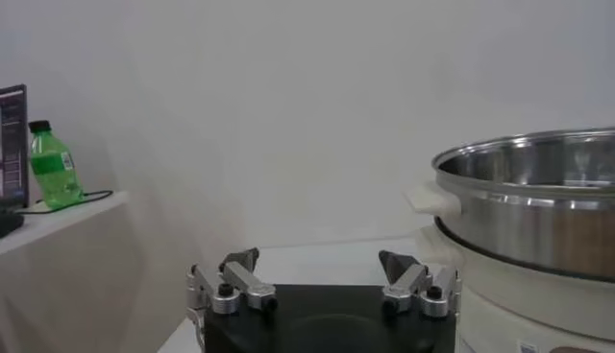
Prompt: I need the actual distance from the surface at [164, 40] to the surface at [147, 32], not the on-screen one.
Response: I'd say 1.8 inches.

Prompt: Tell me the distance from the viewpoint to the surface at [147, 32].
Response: Approximately 27.2 inches.

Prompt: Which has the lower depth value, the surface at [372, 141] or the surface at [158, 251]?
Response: Closer: the surface at [372, 141]

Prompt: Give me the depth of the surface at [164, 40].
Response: Looks like 27.1 inches.

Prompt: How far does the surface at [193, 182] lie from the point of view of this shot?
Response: I'd estimate 30.0 inches.

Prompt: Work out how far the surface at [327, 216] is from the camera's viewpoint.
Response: It's about 28.2 inches away.

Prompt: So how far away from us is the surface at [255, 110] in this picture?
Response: I'd say 27.1 inches.

